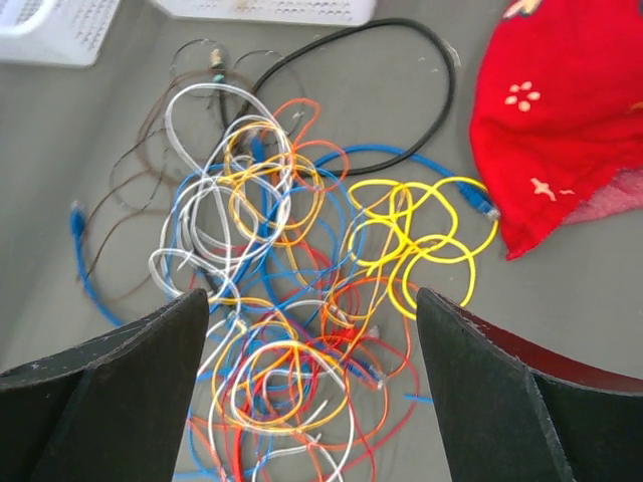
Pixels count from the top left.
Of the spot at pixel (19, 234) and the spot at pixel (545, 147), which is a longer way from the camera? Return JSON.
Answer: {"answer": "spot at pixel (19, 234)"}
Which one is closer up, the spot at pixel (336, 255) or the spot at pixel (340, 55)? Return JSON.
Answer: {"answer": "spot at pixel (336, 255)"}
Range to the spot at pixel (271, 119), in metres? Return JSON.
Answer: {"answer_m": 0.440}
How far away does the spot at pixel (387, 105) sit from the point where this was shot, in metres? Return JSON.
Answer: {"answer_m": 0.418}
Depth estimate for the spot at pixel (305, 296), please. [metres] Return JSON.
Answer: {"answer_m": 0.379}
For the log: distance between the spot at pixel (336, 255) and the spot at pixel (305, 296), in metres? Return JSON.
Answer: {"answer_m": 0.049}
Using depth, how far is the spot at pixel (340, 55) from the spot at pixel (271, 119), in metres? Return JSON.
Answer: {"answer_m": 0.109}
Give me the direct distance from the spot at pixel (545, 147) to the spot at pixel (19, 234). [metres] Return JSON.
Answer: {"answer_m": 0.593}
